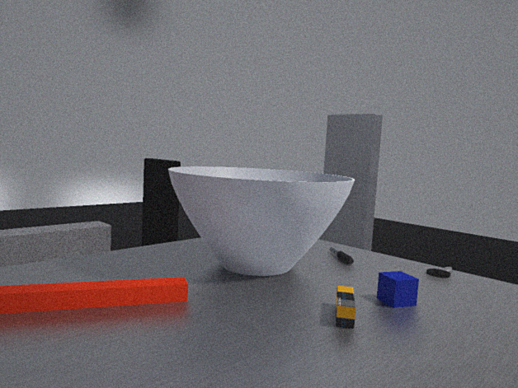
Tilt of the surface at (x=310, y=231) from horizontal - 57 degrees
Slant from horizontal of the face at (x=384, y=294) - 90 degrees
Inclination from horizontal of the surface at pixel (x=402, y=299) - 90 degrees
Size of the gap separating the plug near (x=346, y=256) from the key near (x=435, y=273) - 8.8 cm
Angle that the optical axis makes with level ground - 6 degrees
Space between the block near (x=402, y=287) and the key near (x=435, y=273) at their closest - 10.6 cm
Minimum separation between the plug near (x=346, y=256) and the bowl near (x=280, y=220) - 5.8 cm
